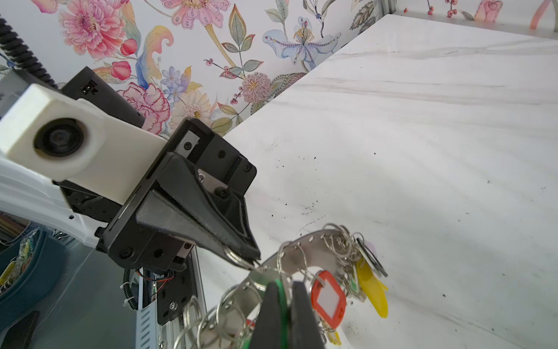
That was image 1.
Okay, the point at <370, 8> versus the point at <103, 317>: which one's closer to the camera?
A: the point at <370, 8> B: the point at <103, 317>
B: the point at <103, 317>
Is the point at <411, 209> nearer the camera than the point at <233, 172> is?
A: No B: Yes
A: No
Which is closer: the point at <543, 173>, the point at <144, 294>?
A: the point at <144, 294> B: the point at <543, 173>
B: the point at <543, 173>
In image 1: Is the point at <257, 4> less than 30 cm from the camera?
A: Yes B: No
B: No
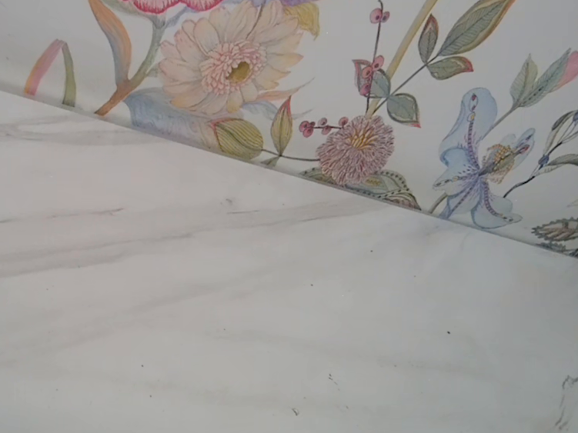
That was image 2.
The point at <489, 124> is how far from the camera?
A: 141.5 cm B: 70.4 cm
B: 70.4 cm
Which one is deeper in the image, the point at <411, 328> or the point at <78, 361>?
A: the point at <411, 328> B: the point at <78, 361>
A: the point at <411, 328>
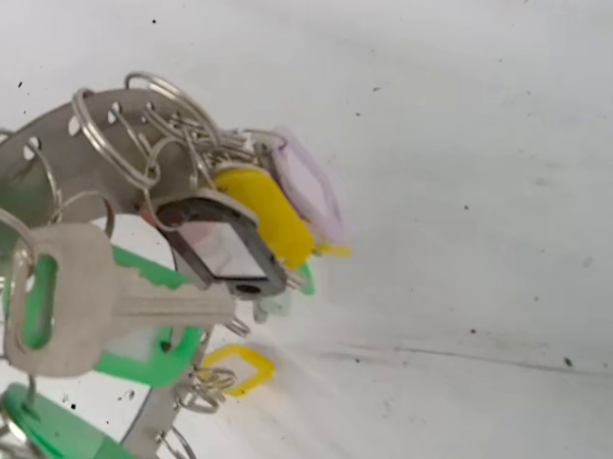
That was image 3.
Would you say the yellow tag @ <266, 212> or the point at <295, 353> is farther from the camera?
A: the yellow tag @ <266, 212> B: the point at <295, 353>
B: the point at <295, 353>
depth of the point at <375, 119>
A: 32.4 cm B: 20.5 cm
A: 32.4 cm
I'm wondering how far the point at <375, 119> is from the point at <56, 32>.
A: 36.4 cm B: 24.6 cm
B: 24.6 cm
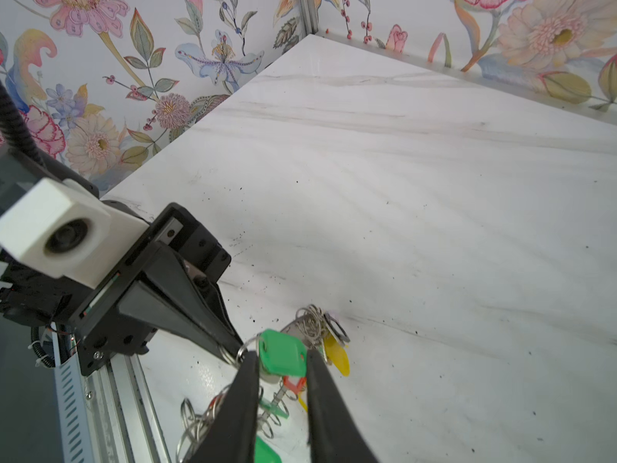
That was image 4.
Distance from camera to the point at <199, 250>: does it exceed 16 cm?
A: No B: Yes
B: Yes
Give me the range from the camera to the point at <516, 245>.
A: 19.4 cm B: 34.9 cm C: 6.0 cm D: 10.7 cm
B: 34.9 cm
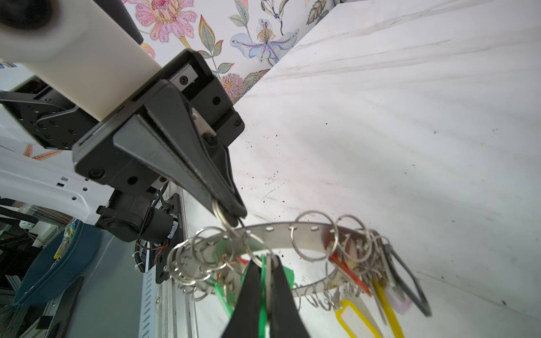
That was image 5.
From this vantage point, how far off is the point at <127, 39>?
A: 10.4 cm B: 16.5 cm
A: 10.4 cm
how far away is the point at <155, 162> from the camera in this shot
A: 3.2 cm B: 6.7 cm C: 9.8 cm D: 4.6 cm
C: 9.8 cm
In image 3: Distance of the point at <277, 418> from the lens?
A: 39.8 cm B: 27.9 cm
B: 27.9 cm
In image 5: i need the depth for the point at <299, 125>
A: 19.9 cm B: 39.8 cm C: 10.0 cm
B: 39.8 cm
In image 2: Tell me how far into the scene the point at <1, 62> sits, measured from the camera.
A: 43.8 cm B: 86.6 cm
A: 43.8 cm
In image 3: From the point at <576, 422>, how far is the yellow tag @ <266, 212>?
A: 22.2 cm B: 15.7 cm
B: 15.7 cm
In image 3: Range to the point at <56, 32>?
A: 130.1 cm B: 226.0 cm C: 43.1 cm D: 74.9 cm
C: 43.1 cm
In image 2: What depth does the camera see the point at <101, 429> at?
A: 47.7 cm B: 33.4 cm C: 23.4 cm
C: 23.4 cm
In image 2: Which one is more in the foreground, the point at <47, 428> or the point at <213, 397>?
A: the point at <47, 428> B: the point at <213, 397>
A: the point at <47, 428>
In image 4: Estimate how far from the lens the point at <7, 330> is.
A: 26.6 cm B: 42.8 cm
B: 42.8 cm
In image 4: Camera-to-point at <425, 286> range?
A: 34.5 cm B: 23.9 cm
A: 34.5 cm
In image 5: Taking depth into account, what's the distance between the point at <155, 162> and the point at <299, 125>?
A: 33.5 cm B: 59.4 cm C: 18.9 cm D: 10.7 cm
A: 33.5 cm
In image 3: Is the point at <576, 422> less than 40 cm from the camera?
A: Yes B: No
A: Yes
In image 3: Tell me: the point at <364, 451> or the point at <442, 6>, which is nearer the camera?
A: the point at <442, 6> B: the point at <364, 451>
B: the point at <364, 451>
